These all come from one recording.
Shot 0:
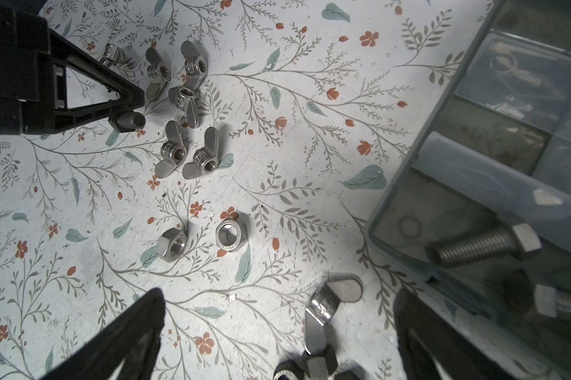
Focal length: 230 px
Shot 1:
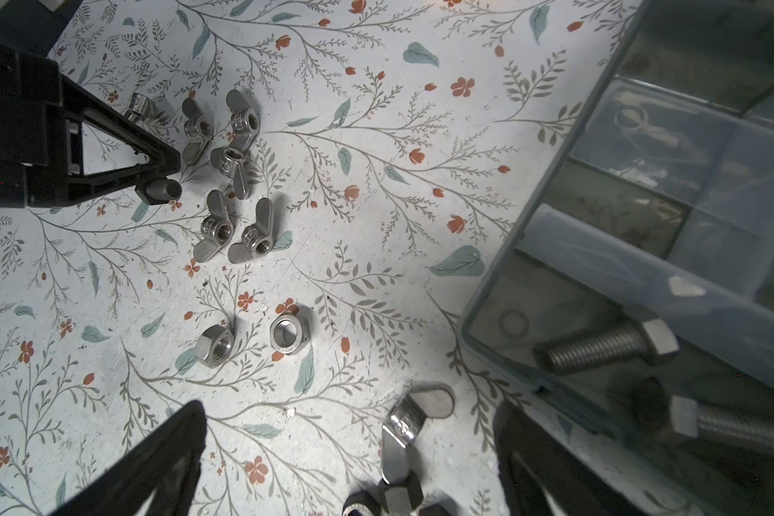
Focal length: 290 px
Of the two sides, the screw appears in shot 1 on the right.
